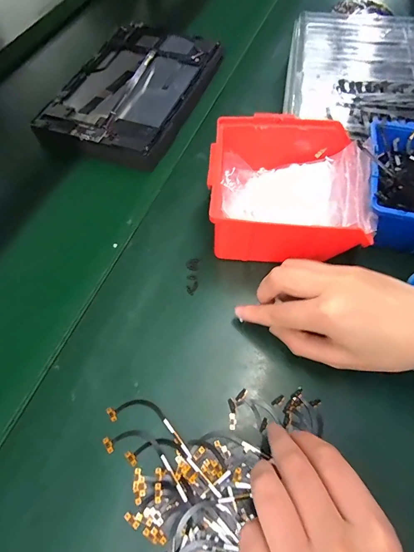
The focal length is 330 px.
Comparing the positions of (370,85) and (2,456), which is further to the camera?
(370,85)

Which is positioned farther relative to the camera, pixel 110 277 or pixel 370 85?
pixel 370 85

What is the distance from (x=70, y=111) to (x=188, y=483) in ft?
1.325

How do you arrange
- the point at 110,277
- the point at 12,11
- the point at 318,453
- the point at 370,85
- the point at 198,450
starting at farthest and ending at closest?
the point at 12,11
the point at 370,85
the point at 110,277
the point at 198,450
the point at 318,453

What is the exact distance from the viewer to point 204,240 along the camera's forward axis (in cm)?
32.1

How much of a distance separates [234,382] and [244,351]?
0.029 m

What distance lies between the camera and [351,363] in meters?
0.226

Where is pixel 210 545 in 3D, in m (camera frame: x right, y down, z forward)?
(0.002, 0.166, 0.206)

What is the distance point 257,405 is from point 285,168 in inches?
9.03

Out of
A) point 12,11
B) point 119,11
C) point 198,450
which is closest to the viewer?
point 198,450

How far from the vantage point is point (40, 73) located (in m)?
1.269

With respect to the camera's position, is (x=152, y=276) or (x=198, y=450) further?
(x=152, y=276)

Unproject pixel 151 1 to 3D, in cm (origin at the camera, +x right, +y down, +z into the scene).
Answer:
(-20.5, -102.4, 124.4)

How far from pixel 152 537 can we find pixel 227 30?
1.537 metres

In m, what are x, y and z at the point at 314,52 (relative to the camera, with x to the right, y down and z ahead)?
(0.132, -0.272, 0.407)

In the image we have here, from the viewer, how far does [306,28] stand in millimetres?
418

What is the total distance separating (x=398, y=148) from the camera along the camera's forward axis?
31.8 centimetres

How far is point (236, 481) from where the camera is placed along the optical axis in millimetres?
222

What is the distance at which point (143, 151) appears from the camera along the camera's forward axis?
0.357 m

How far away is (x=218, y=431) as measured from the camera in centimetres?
24.4

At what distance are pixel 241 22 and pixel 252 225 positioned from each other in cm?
133.0

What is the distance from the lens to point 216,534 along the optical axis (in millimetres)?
208

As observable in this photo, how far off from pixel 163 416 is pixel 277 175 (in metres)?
0.251
